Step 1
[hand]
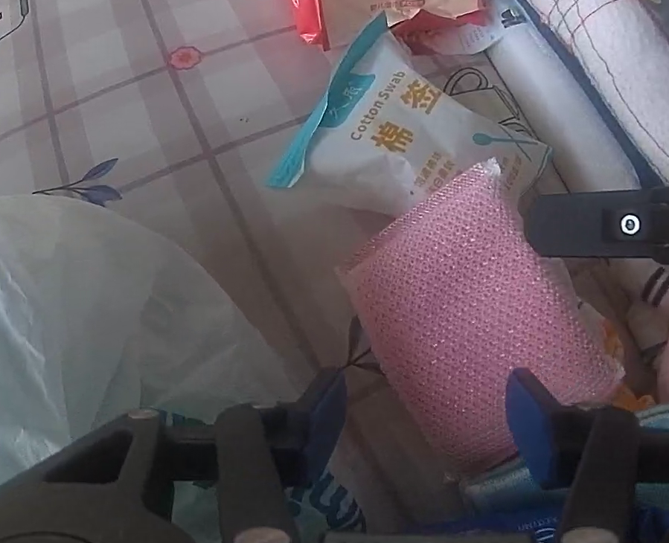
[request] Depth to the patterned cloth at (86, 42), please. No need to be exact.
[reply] 32 centimeters
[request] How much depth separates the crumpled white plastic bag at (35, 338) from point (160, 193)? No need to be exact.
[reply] 15 centimeters
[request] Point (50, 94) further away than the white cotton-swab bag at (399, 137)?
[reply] yes
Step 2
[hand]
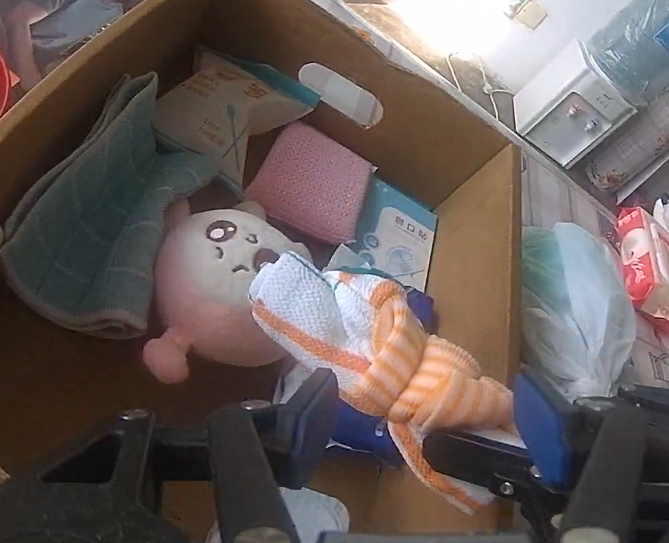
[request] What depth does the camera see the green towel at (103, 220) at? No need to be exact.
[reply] 33 centimeters
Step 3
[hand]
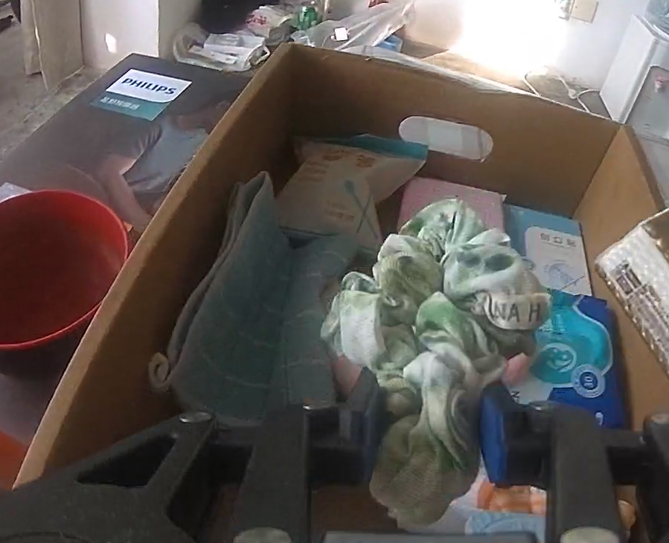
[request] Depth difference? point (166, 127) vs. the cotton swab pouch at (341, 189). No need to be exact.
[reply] 20 centimeters
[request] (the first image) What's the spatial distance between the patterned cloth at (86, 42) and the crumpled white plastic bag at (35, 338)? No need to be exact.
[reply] 26 centimeters
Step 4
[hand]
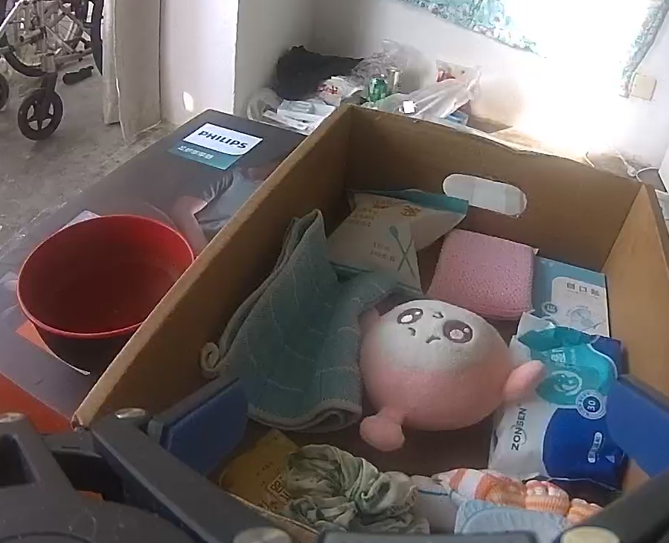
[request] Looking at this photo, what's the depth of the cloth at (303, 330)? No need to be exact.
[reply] 41 centimeters
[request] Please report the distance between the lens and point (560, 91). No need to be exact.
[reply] 184 centimeters
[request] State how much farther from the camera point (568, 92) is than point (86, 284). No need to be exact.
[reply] 136 centimeters
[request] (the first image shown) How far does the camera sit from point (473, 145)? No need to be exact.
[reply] 25 centimeters
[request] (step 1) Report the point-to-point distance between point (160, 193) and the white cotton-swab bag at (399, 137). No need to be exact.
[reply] 13 centimeters
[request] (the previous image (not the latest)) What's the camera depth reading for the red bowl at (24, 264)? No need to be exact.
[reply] 40 centimeters
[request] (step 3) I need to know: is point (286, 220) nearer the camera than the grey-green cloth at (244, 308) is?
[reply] no
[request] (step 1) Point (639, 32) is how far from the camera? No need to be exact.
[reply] 26 centimeters
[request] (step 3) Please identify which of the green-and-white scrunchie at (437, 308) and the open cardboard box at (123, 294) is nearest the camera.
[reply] the green-and-white scrunchie
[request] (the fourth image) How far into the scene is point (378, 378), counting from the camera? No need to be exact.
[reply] 33 centimeters
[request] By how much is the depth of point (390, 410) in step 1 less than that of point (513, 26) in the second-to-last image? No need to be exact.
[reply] 154 centimeters
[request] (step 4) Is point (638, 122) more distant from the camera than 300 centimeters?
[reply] no
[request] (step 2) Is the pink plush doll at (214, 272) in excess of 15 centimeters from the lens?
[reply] yes
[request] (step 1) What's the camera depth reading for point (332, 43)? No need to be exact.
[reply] 30 centimeters
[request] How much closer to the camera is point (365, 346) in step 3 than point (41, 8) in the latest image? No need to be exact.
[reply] 127 centimeters
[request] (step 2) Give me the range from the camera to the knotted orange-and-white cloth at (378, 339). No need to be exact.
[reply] 20 centimeters
